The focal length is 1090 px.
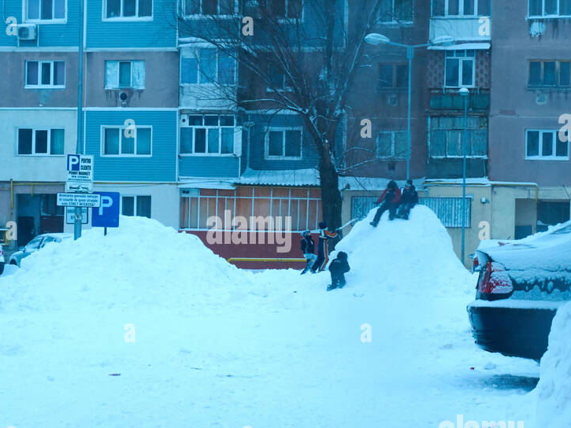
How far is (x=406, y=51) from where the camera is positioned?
156 feet

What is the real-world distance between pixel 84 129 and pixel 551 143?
20.2 m

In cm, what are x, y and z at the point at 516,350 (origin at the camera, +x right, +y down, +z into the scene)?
(212, 126, 1010)

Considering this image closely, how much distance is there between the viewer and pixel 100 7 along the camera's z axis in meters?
49.3

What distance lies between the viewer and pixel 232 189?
48.1m

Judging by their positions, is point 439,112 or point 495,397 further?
point 439,112

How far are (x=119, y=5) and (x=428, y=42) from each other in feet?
45.3

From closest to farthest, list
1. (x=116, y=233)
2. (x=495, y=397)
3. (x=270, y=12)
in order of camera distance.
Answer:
(x=495, y=397)
(x=116, y=233)
(x=270, y=12)

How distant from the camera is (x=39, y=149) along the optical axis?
49329mm

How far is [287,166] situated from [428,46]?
796 cm

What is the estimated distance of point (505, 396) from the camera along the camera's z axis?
9.83 m

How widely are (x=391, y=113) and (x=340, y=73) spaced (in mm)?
8919

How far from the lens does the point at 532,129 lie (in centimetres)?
4708

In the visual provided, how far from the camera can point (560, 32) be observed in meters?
47.1

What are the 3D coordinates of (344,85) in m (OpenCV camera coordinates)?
(2.06, -4.51, 38.71)

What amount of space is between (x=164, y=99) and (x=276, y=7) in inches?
423

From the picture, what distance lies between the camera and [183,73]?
48.4 metres

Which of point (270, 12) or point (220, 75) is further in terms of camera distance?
point (220, 75)

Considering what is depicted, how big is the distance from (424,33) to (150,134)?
12.7 m

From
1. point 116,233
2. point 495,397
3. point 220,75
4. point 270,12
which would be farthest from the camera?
point 220,75

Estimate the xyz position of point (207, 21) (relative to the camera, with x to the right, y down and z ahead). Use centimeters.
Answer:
(-316, -778, 4461)

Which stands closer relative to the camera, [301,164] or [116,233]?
[116,233]

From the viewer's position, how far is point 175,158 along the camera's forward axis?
159 ft
